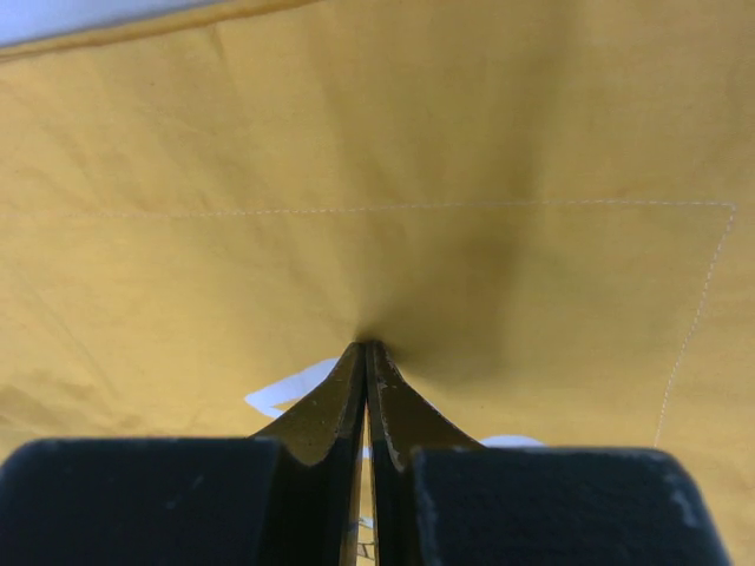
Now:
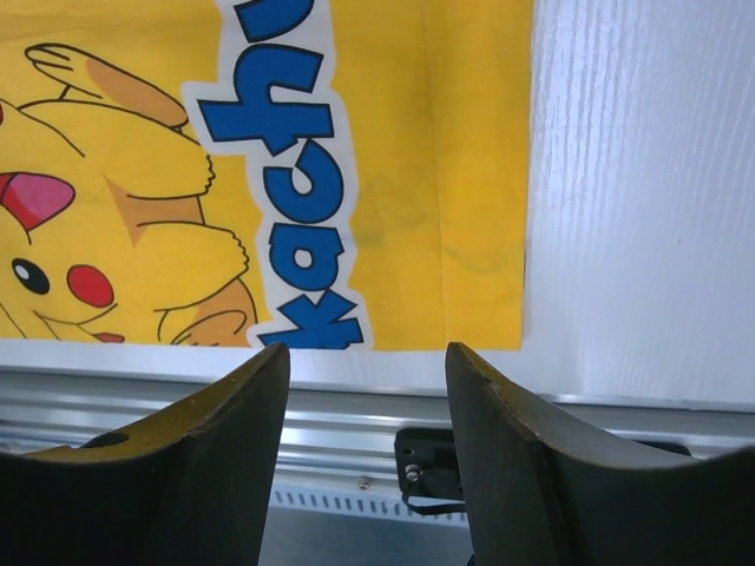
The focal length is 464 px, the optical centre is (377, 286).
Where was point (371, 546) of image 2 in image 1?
out of view
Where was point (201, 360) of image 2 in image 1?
out of view
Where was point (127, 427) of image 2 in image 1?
on the gripper
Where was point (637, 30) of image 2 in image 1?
out of view
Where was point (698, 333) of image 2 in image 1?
out of view
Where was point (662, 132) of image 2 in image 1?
out of view
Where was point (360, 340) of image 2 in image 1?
out of view
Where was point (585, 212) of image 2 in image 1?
out of view
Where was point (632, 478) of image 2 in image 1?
on the gripper
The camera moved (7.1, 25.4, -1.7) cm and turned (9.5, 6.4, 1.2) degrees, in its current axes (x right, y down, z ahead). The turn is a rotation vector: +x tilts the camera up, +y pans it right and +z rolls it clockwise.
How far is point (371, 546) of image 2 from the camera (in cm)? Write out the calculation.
Same point in image 1: out of view, so can't triangulate
Estimated depth ≈ 42.9 cm
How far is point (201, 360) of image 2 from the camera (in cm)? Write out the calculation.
Same point in image 1: out of view, so can't triangulate
Estimated depth ≈ 33.6 cm
